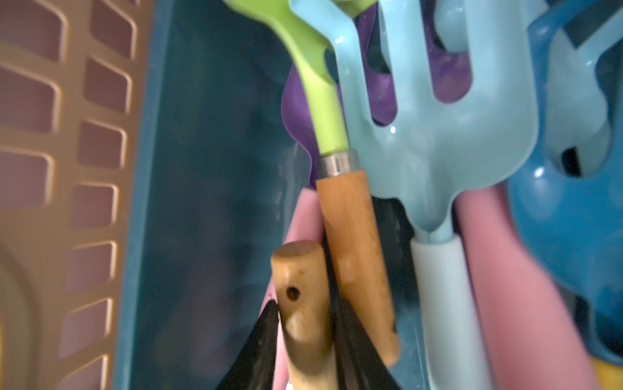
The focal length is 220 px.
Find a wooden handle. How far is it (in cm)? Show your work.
Position in the image: (351, 228)
Opposite edges: (336, 276), (384, 265)
Apparent span = sqrt((384 - 336)**2 + (276 - 265)**2) = 49 px
True span ~ 2.0 cm
Depth = focal length * true span / apparent span = 220 * 2.0 / 49 = 9.0 cm
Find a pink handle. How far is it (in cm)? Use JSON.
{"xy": [535, 348], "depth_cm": 6.6}
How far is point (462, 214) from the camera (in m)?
0.08
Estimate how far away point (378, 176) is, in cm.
9.7
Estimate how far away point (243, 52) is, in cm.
9.8
